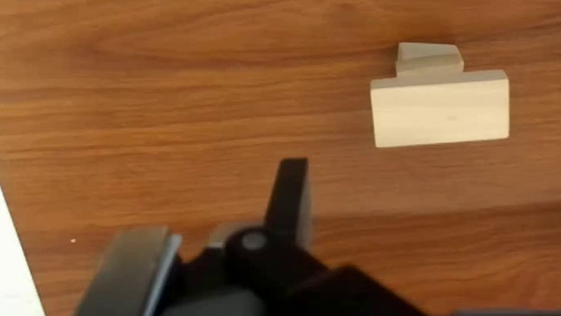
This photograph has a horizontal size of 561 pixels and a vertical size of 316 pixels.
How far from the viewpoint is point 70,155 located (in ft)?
1.19

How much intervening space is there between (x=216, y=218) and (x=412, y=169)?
0.12 metres

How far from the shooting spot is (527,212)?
341 millimetres

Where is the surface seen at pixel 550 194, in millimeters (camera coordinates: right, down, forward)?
(157, 22, 334)

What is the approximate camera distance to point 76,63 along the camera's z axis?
0.34 metres

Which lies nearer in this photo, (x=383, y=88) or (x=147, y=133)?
(x=383, y=88)

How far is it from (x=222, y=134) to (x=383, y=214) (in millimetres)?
103

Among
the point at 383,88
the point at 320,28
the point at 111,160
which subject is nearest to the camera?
the point at 383,88

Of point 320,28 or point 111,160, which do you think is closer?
point 320,28

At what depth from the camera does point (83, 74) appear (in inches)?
13.41

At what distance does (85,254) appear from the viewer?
0.39 metres

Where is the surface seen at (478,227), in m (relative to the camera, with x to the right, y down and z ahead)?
(0.118, 0.042, 0.350)

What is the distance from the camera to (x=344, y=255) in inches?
14.58

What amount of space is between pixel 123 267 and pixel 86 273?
12.08 inches

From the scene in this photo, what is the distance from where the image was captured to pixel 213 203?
36.5cm

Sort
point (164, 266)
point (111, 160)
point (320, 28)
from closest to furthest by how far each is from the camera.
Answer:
point (164, 266), point (320, 28), point (111, 160)

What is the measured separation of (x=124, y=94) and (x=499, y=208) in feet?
0.73

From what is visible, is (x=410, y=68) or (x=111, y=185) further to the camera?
(x=111, y=185)

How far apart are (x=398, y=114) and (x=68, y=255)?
0.23 m

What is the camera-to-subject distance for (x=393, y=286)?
37.7 centimetres

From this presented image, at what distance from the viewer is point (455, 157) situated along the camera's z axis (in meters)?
0.33

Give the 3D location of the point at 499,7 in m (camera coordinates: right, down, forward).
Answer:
(0.112, -0.077, 0.292)

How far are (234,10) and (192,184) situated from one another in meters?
0.11
